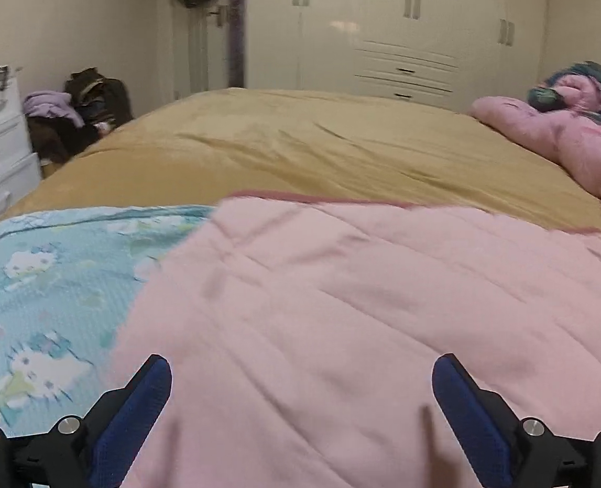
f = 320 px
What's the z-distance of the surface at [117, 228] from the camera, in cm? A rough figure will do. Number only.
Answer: 37
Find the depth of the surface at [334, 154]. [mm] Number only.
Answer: 631
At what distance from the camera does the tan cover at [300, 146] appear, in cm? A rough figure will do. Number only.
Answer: 66
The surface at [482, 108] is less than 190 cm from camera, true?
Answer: yes
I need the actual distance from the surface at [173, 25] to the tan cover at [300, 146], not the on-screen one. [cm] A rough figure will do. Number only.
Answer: 283
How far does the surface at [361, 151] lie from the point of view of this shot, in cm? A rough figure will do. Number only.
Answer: 67
